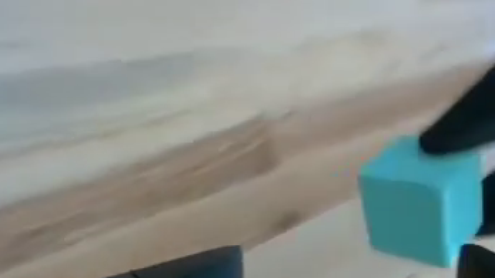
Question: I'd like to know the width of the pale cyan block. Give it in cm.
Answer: approximately 4.4 centimeters

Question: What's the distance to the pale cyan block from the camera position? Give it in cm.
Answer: approximately 14.4 centimeters

